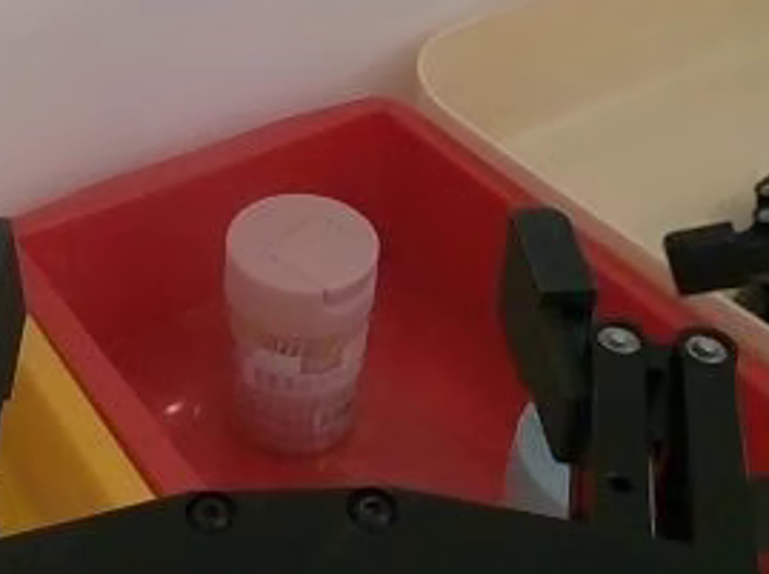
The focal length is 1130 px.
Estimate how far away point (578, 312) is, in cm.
15.7
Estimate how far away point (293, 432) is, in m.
0.38
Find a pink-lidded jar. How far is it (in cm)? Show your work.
Pixel: (298, 249)
Edges: (303, 195), (303, 452)
Apparent size = 452 − 195 = 257 px
True size ≈ 8.9 cm
Depth = focal length × true size ÷ apparent size = 1130 × 8.9 ÷ 257 = 39.1 cm
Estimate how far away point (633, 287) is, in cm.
37.0
